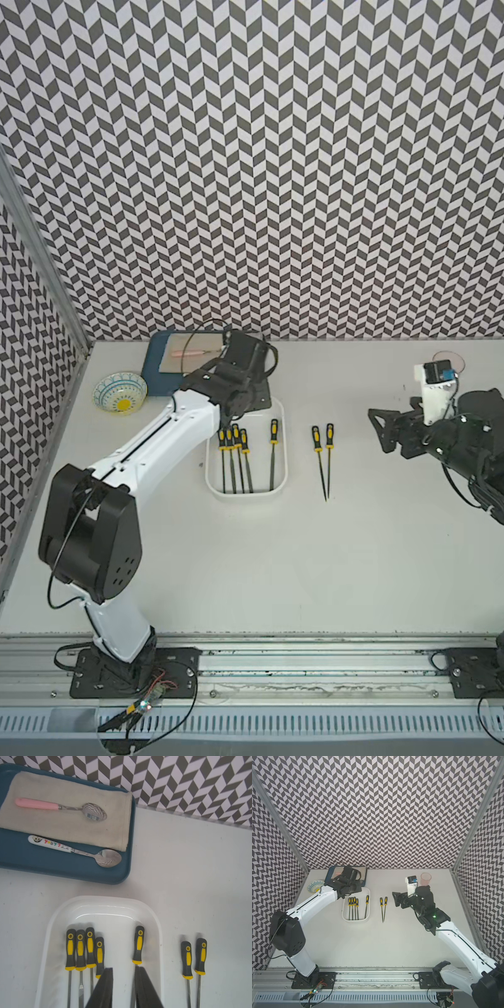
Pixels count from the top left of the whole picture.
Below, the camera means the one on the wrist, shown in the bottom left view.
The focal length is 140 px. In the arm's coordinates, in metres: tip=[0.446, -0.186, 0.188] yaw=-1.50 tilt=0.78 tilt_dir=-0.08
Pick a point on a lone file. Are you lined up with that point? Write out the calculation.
Lone file: pixel (139, 945)
Spot straight below the gripper: (100, 948)
Gap right in the image ~ 0.069 m
Gap up in the image ~ 0.003 m
Image right, in the arm's axes = (cos(yaw), sin(yaw)) = (cos(-1.50), sin(-1.50)) = (0.071, -0.997)
Image up, in the arm's axes = (-sin(yaw), cos(yaw)) = (0.997, 0.071)
Move = gap right * image right + gap up * image up = 0.069 * (0.071, -0.997) + 0.003 * (0.997, 0.071) = (0.008, -0.069) m
New position = tip + move = (0.446, -0.186) + (0.008, -0.069) = (0.454, -0.255) m
Length of the move = sqrt(0.008**2 + (-0.069)**2) = 0.069 m
Lined up (within 0.02 m)? 0.069 >= 0.02, so no
